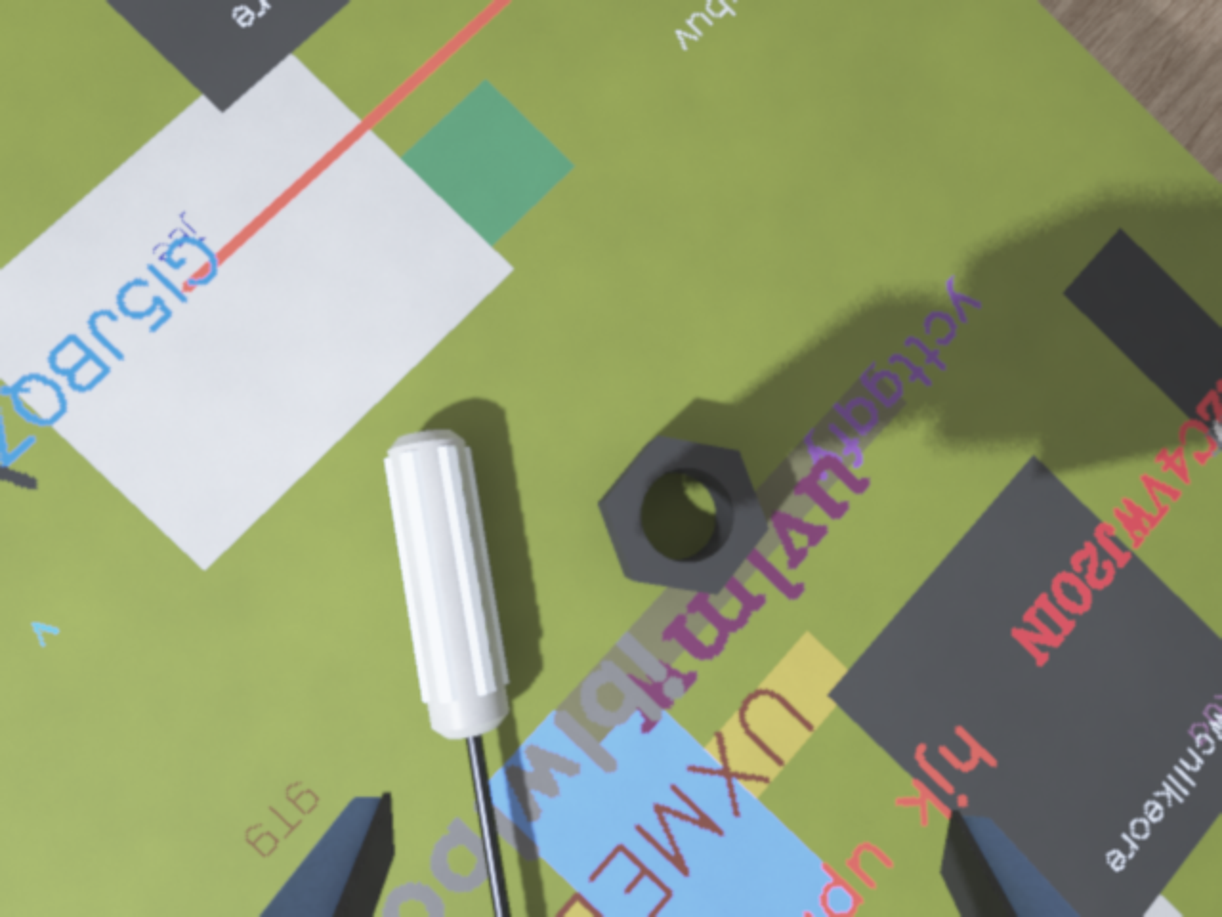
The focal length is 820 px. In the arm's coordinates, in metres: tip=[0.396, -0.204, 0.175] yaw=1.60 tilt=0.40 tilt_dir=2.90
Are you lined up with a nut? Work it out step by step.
Nut: pixel (728, 507)
Going straight down, the gripper lands at: (601, 695)
Offset right in the picture ≈ 0.032 m
Offset up in the picture ≈ 0.053 m
Picture right, in the arm's axes = (cos(yaw), sin(yaw)) = (cos(1.60), sin(1.60)) = (-0.029, 1.000)
Picture up, in the arm's axes = (-sin(yaw), cos(yaw)) = (-1.000, -0.029)
Move = offset right · picture right + offset up · picture up = 0.032 · (-0.029, 1.000) + 0.053 · (-1.000, -0.029) = (-0.054, 0.030) m
New position = tip + move = (0.396, -0.204) + (-0.054, 0.030) = (0.342, -0.174) m
Distance to move = √((-0.054)² + 0.030²) = 0.062 m
Lined up (within 0.02 m)? 0.062 ≥ 0.02, so no
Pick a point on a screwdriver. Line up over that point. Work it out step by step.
Screwdriver: pixel (453, 610)
Going straight down, the gripper lands at: (601, 695)
Offset right in the picture ≈ -0.039 m
Offset up in the picture ≈ 0.025 m
Picture right, in the arm's axes = (cos(yaw), sin(yaw)) = (cos(1.60), sin(1.60)) = (-0.029, 1.000)
Picture up, in the arm's axes = (-sin(yaw), cos(yaw)) = (-1.000, -0.029)
Move = offset right · picture right + offset up · picture up = -0.039 · (-0.029, 1.000) + 0.025 · (-1.000, -0.029) = (-0.024, -0.040) m
New position = tip + move = (0.396, -0.204) + (-0.024, -0.040) = (0.372, -0.244) m
Distance to move = √((-0.024)² + (-0.040)²) = 0.047 m
Lined up to begin with (within 0.02 m)? 0.047 ≥ 0.02, so no
